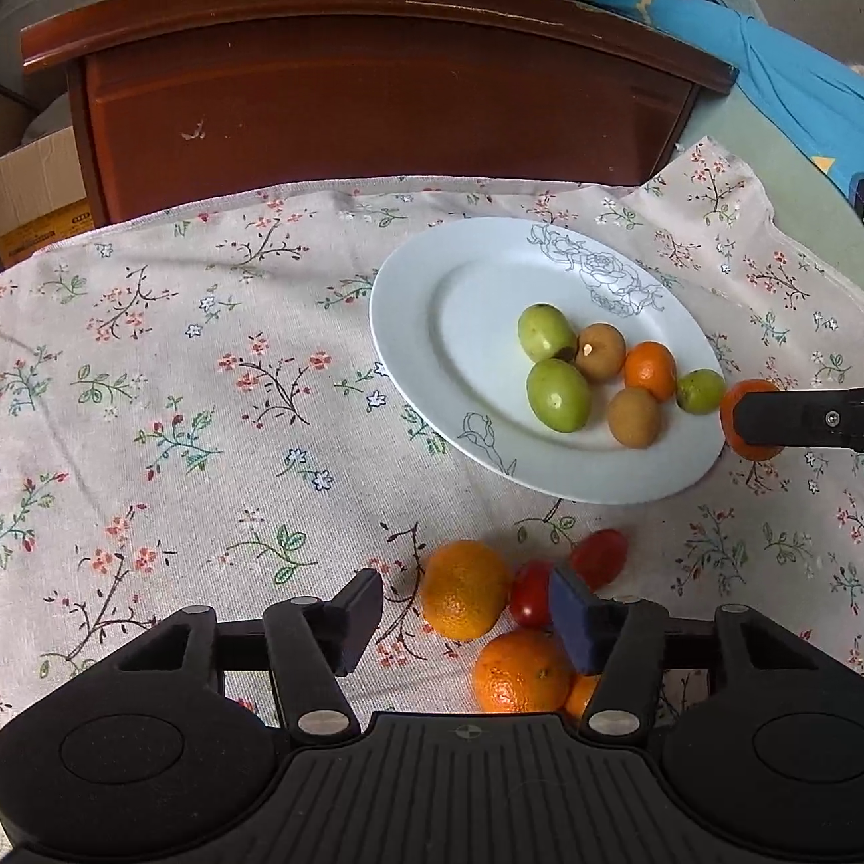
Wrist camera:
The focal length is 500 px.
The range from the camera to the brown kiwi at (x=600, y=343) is 0.232 m.
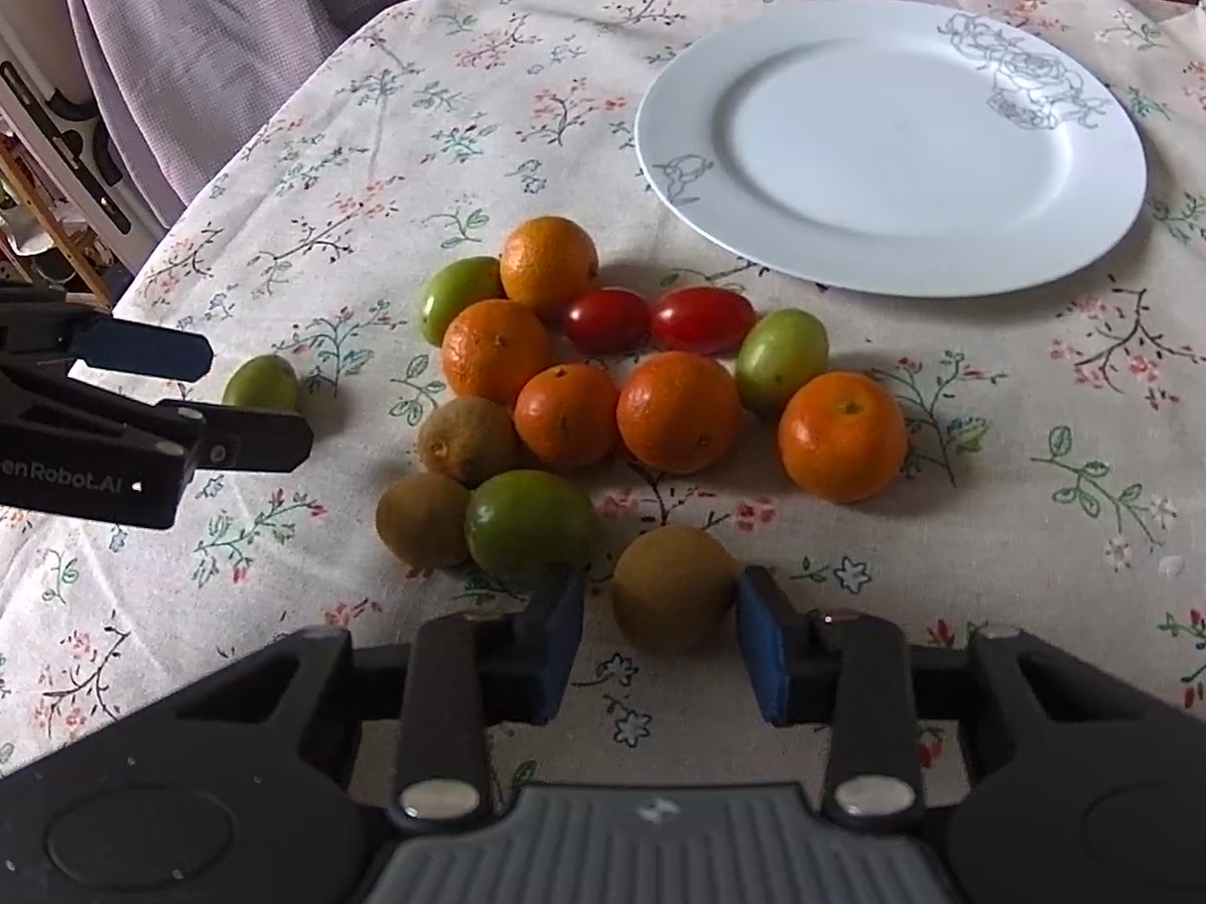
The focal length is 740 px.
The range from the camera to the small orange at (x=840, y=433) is 0.175 m.
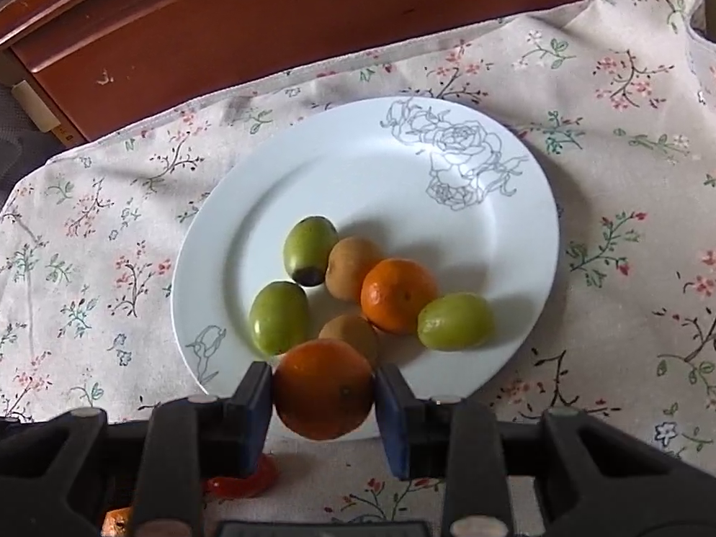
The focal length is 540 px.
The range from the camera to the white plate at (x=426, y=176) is 0.285 m.
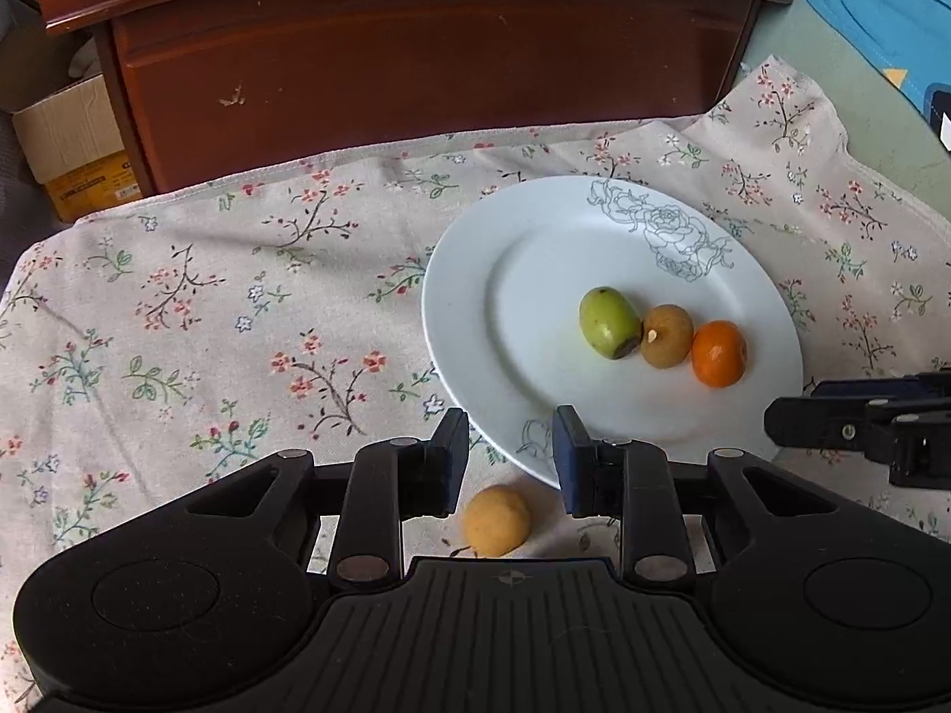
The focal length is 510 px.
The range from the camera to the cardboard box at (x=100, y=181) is 0.328 m.
